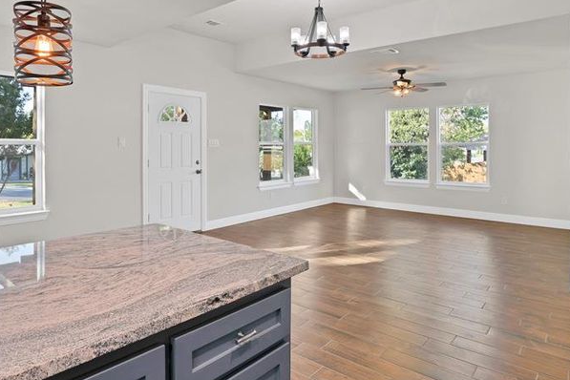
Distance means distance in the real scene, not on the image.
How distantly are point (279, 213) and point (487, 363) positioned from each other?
16.9 feet

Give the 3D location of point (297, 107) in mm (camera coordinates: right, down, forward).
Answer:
(227, -1635, 7835)

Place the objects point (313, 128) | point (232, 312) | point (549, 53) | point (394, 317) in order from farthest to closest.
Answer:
point (313, 128) → point (549, 53) → point (394, 317) → point (232, 312)

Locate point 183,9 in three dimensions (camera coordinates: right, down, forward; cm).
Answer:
(-89, -159, 337)

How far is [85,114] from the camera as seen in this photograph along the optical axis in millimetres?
4490

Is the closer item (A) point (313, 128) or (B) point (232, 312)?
(B) point (232, 312)

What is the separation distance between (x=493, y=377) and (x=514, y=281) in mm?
1920

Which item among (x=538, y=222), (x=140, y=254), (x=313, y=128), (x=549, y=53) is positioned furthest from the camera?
(x=313, y=128)

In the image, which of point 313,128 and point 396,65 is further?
point 313,128

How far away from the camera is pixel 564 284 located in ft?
13.1

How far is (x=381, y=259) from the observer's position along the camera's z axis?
4785 millimetres

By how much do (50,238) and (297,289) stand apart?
2.76m

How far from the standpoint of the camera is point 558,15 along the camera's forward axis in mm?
3704

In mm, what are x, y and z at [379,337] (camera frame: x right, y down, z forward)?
(634, 996, 2904)

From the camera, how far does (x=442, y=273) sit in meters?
4.29

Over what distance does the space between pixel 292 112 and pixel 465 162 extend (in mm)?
3247

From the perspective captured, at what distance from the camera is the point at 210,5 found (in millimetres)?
3333

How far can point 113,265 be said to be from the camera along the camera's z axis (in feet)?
4.71

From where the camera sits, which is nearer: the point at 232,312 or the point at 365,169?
the point at 232,312

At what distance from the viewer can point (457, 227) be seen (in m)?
6.57

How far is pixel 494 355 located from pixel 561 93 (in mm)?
5290

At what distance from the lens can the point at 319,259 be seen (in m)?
4.76

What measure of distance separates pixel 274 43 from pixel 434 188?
4.13 meters
